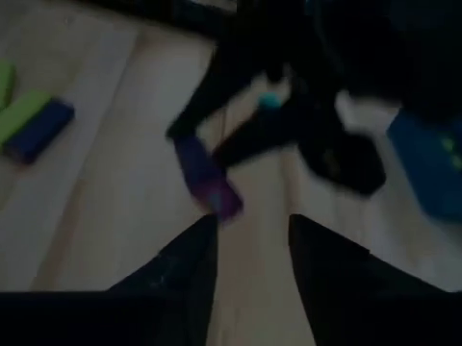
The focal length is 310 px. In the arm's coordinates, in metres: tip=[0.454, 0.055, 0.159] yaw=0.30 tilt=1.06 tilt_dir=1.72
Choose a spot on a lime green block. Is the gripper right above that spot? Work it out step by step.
Lime green block: at (11, 120)
Going straight down, the gripper lands at: (182, 332)
Error right in the image ≈ -0.175 m
Error up in the image ≈ 0.159 m
Image right, in the arm's axes = (cos(yaw), sin(yaw)) = (cos(0.30), sin(0.30)) = (0.955, 0.296)
Image up, in the arm's axes = (-sin(yaw), cos(yaw)) = (-0.296, 0.955)
Move = error right × image right + error up × image up = -0.175 × (0.955, 0.296) + 0.159 × (-0.296, 0.955) = (-0.214, 0.100) m
New position = tip + move = (0.454, 0.055) + (-0.214, 0.100) = (0.240, 0.155) m
Length of the move = √((-0.214)² + 0.100²) = 0.236 m
Lined up (within 0.02 m)? 0.236 ≥ 0.02, so no
